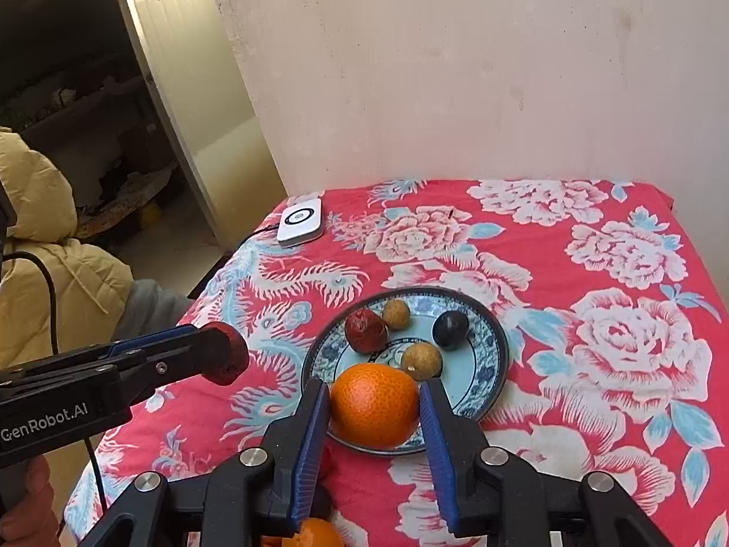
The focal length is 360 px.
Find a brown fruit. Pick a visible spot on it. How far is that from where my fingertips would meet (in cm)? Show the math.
Where the fingertips would meet: at (379, 396), depth ~ 12.9 cm
Brown fruit: at (364, 329), depth ~ 25.8 cm
Ahead = object depth - fingertip depth = 25.8 - 12.9 = 12.9 cm
Right of the fingertips ~ -1.0 cm
Down from the fingertips ~ -1.3 cm
Straight-line distance = sqrt(ahead**2 + right**2 + down**2) = sqrt(12.9**2 + (-1.0)**2 + (-1.3)**2) = 13.0 cm
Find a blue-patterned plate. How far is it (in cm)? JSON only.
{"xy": [474, 369], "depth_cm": 23.9}
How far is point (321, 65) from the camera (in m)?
0.400
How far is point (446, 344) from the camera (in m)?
0.250
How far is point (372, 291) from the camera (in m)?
0.336
